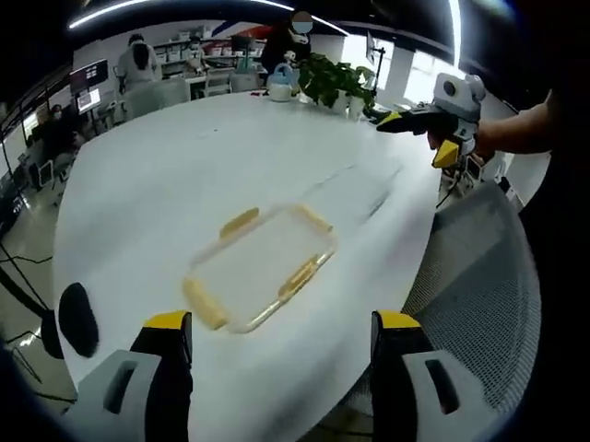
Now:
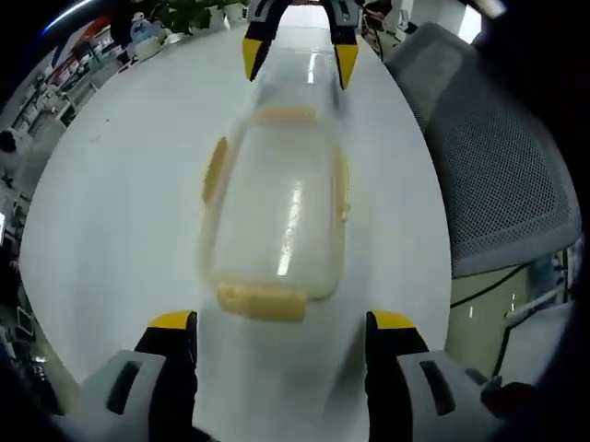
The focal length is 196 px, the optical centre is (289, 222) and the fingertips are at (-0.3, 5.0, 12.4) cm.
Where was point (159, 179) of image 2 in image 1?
[208, 202]
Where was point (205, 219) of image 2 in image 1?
[210, 246]
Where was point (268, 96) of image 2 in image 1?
[312, 199]
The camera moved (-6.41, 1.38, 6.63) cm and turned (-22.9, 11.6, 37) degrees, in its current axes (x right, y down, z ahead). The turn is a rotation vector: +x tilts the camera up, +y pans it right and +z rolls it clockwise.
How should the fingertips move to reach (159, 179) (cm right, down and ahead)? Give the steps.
In image 1: (208, 202)
Lens distortion: too large to triangulate
Depth by eye ≈ 17.5 cm
Right of the camera ≈ -14.1 cm
Down from the camera ≈ -4.8 cm
From the fingertips = (right, down, depth) − fingertips = (-14.1, -4.8, 17.5) − (-0.3, 5.0, 12.4) = (-13.8, -9.8, 5.1) cm
Would the fingertips close on that exact spot? no
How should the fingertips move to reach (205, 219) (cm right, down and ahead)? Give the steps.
In image 1: (210, 246)
Lens distortion: small
With the camera's turn undone = (210, 246) rotated by (22.9, -11.6, -37) degrees = (173, 231)
Shift in x = 173 − 205 = -32 px
Pixels from centre = 173 − 289 = -116 px
Depth = (focal length × move right − pixels from centre × move ahead) / shift = (196 × (-6.41) − (-116) × 6.63) / (-32) = (-1256.36 − (-769.08)) / (-32) = -487.28 / (-32) = 15.2 cm
Right of the camera ≈ -7.0 cm
Down from the camera ≈ -0.3 cm
From the fingertips = (right, down, depth) − fingertips = (-7.0, -0.3, 15.2) − (-0.3, 5.0, 12.4) = (-6.7, -5.3, 2.8) cm
Would the fingertips close on that exact spot? no
